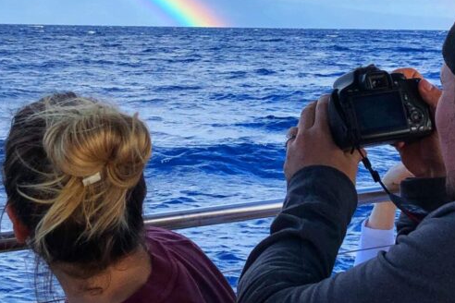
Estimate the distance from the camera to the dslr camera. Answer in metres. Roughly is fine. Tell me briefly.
Approximately 1.5 m.
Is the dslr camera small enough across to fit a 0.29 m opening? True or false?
True
